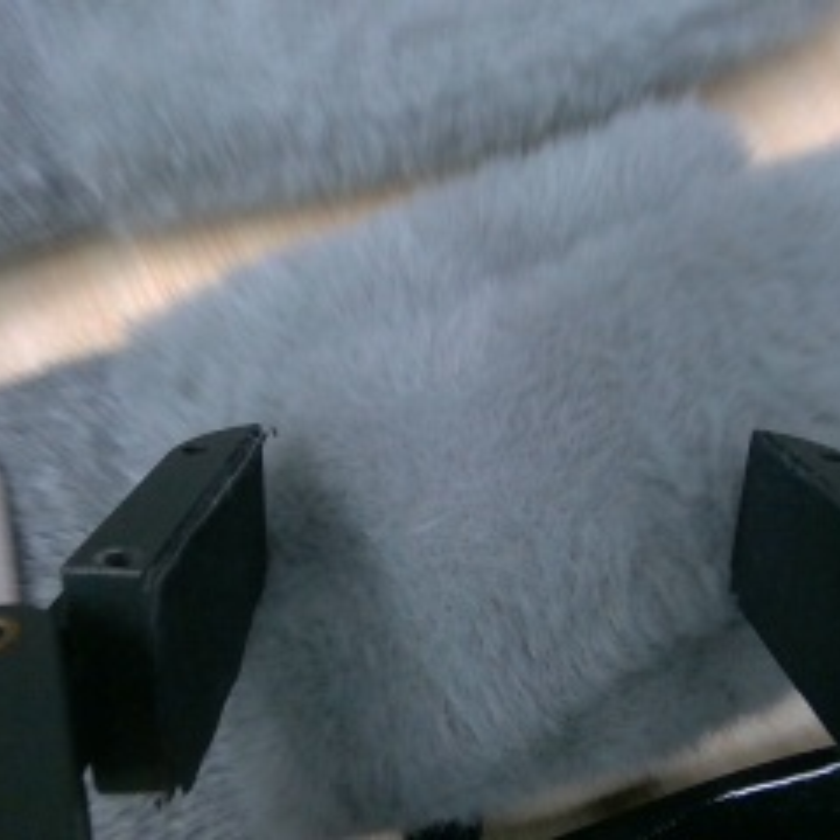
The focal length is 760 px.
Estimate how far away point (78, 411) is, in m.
0.115
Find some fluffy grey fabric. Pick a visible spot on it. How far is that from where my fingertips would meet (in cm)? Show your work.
Where the fingertips would meet: at (486, 464), depth ≈ 11.2 cm
Fluffy grey fabric: at (516, 358), depth ≈ 9.5 cm
Forward = object depth − fingertip depth = 9.5 − 11.2 = -1.7 cm
Right of the fingertips ≈ 0.2 cm
Down from the fingertips ≈ -1.4 cm
Straight-line distance = √(forward² + right² + down²) = √((-1.7)² + 0.2² + (-1.4)²) = 2.2 cm
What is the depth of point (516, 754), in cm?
9.9
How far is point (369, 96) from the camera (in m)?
0.131
